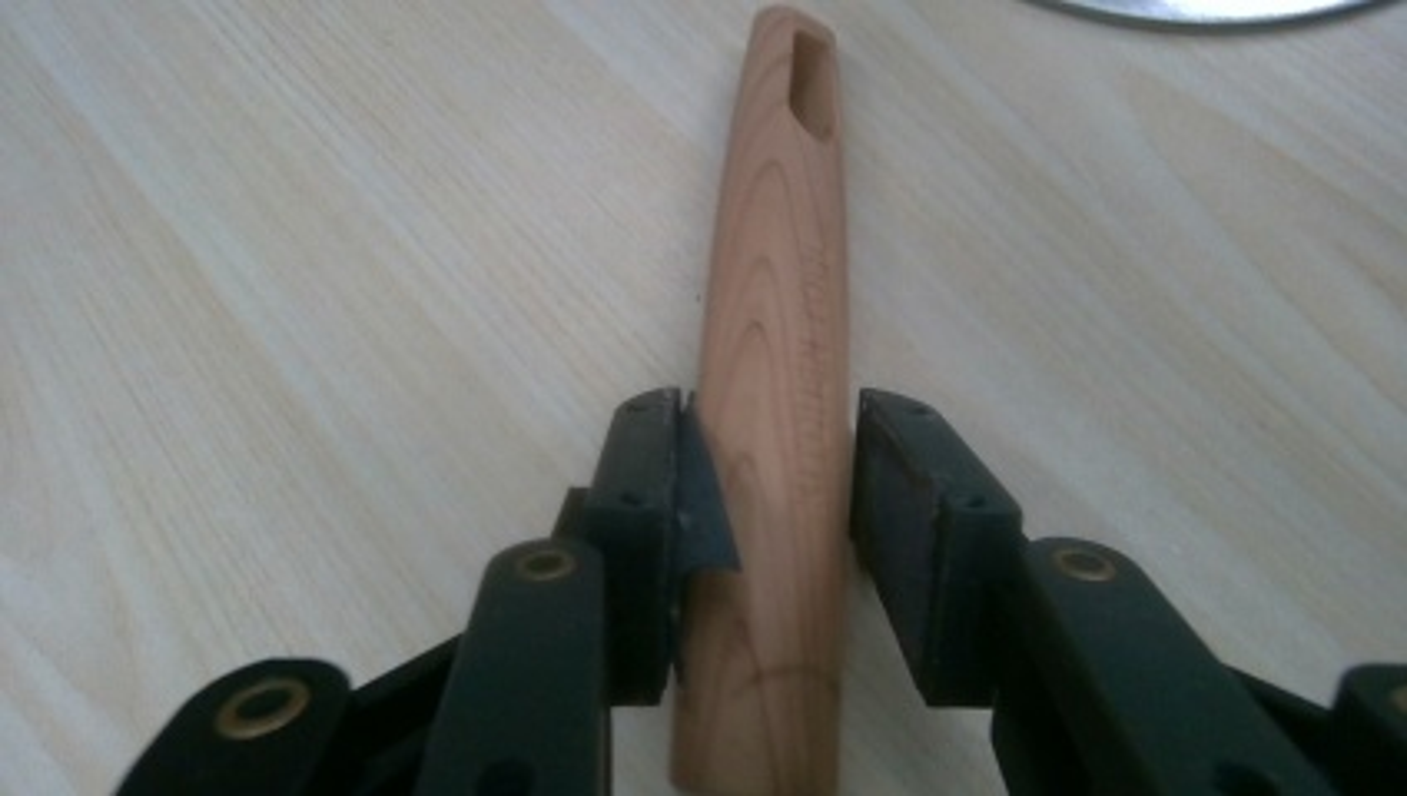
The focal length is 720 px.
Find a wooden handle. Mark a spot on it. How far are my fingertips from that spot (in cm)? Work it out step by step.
Where the fingertips would meet: pixel (758, 453), depth ≈ 11.2 cm
Wooden handle: pixel (764, 615), depth ≈ 8.1 cm
Ahead = object depth - fingertip depth = 8.1 - 11.2 = -3.1 cm
Right of the fingertips ≈ -0.2 cm
Down from the fingertips ≈ 1.6 cm
Straight-line distance = √(ahead² + right² + down²) = √((-3.1)² + (-0.2)² + 1.6²) = 3.5 cm
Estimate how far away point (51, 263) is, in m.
0.13
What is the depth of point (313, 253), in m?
0.13
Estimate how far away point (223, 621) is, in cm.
11.6
